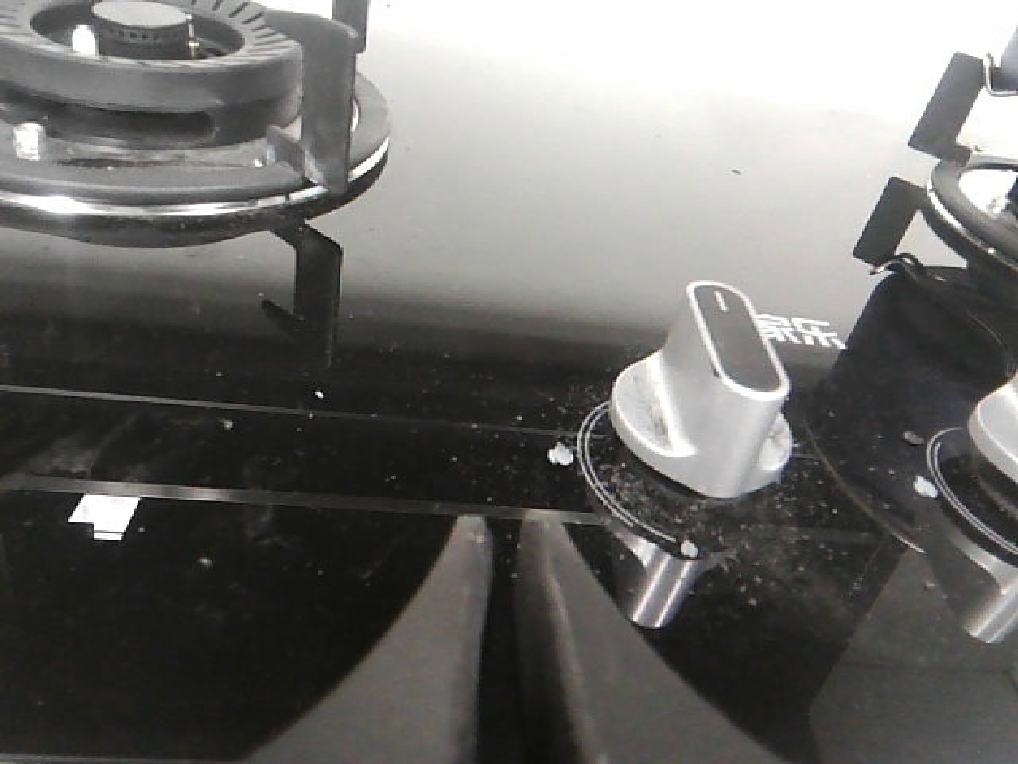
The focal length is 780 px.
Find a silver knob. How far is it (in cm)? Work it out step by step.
Position in the image: (697, 406)
Edges: (662, 474), (766, 339)
Span in the image = √((766 − 662)² + (474 − 339)²) = 170 px
Actual span ≈ 3.8 cm
Distance = focal length × actual span / span in the image = 780 × 3.8 / 170 = 17.4 cm
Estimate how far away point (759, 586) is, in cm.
16.8
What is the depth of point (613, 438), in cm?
19.8
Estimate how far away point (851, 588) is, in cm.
17.3
